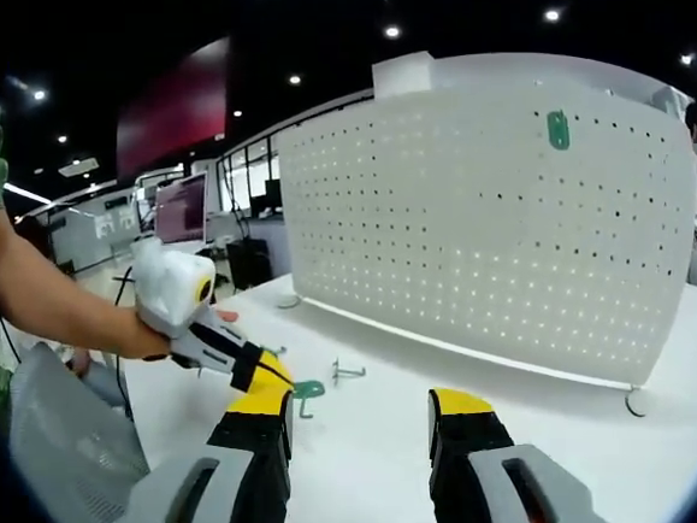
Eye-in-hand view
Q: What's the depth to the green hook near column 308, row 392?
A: 239 mm
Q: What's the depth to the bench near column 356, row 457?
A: 197 mm
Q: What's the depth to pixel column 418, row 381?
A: 297 mm
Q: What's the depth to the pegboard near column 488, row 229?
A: 275 mm
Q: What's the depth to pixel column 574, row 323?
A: 216 mm
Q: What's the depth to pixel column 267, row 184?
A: 2813 mm
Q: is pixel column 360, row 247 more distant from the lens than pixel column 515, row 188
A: yes
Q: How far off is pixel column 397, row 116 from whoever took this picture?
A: 307 mm
